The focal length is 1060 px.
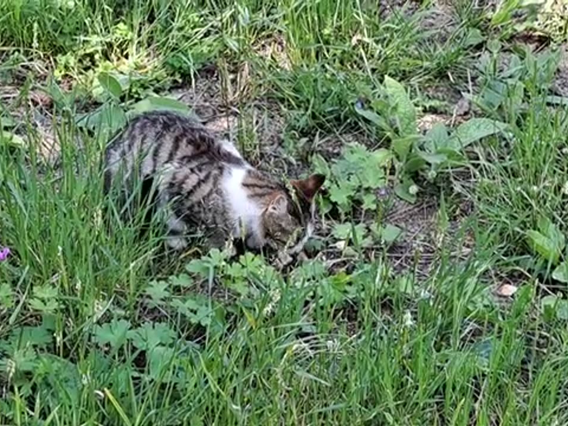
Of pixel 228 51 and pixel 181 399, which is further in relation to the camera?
pixel 228 51

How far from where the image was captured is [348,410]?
7.93ft

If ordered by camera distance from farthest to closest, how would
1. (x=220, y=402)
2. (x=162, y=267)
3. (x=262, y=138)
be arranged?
(x=262, y=138) → (x=162, y=267) → (x=220, y=402)

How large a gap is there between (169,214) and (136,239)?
0.60 ft

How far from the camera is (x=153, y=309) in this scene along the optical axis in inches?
111

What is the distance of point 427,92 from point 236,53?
0.71m

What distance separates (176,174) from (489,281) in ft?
3.24

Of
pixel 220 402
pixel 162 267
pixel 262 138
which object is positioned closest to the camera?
pixel 220 402

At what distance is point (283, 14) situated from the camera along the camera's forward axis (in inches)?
153

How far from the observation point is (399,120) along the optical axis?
11.5 ft

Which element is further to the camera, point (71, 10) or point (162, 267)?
point (71, 10)

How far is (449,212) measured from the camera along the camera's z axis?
330 centimetres

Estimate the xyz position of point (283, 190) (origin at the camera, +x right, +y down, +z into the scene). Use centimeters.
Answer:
(0, -7, 314)

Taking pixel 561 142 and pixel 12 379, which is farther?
pixel 561 142

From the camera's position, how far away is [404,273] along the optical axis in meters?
2.97

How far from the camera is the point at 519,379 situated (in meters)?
2.60

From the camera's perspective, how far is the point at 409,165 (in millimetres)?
3418

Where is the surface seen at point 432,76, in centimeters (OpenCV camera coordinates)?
(54, -50, 385)

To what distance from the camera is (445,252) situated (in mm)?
2904

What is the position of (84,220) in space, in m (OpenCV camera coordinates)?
(-0.53, 0.02, 2.82)

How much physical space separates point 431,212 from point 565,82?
0.93 meters

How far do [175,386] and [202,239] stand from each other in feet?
2.43

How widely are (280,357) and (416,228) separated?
0.91 m
